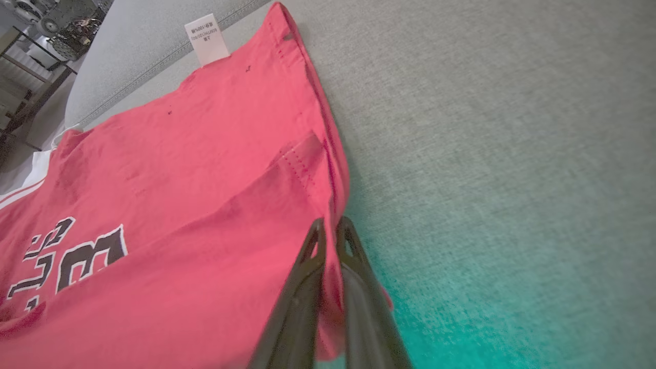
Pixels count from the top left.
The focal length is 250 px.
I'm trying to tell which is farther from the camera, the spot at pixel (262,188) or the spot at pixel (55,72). the spot at pixel (55,72)
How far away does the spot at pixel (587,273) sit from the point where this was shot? around 3.3 inches
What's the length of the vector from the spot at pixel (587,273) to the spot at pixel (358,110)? around 4.8 inches
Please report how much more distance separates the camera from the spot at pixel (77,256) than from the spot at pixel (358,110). around 1.0 inches
